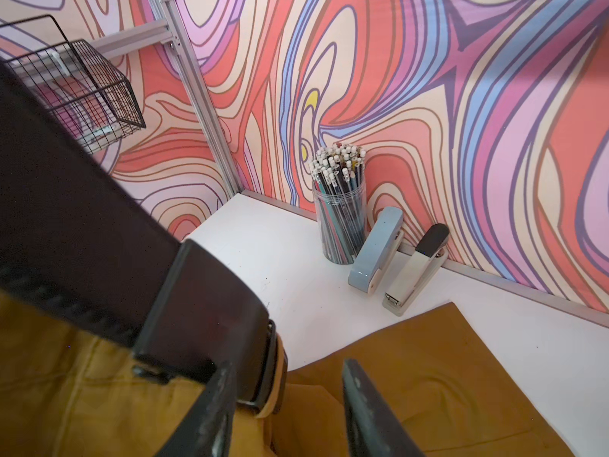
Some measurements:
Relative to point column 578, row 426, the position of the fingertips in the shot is higher.
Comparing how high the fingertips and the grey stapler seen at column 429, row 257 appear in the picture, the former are lower.
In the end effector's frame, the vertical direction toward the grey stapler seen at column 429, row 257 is down.
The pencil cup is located 33cm from the end effector's fingertips.
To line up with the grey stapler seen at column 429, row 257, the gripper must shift right.
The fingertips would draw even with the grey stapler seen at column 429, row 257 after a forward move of 27cm.
